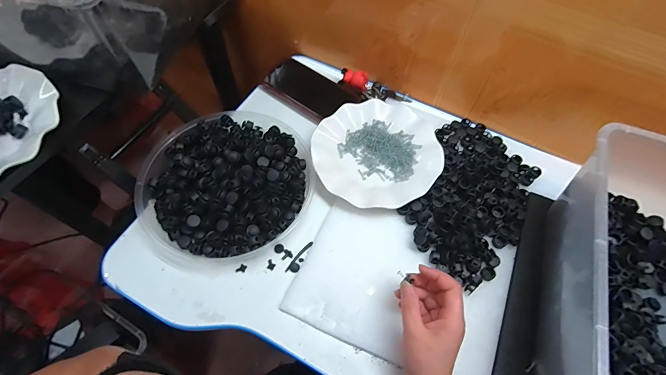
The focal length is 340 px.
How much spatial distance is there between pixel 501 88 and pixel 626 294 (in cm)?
30.8

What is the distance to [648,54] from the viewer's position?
1.237 feet

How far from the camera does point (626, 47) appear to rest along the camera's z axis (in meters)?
0.38

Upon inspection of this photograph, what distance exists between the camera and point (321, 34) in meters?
0.60

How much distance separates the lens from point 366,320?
1.312 feet

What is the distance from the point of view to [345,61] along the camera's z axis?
0.62 meters

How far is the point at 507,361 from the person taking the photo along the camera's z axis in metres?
0.37

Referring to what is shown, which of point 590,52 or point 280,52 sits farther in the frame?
point 280,52

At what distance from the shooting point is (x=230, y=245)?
0.43 meters

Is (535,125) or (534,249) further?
(535,125)

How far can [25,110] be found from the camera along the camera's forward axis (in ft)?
1.41

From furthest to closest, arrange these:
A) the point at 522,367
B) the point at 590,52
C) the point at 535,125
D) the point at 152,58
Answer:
the point at 152,58 → the point at 535,125 → the point at 590,52 → the point at 522,367

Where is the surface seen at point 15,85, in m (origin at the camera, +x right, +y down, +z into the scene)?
(-0.402, -0.129, 0.436)

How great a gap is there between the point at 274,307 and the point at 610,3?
0.51 meters

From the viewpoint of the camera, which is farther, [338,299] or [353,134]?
[353,134]

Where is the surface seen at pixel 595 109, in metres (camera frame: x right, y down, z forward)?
(0.355, -0.105, 0.456)

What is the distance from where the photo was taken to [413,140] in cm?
51.6

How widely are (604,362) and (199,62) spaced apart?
0.71 m

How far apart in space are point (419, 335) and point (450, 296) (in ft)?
0.17

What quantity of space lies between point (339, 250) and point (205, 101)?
0.47 m

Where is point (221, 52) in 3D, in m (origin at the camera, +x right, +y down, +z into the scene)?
(-0.216, -0.262, 0.666)

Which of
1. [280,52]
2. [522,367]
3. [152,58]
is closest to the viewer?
[522,367]

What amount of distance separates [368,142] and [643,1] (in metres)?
0.34
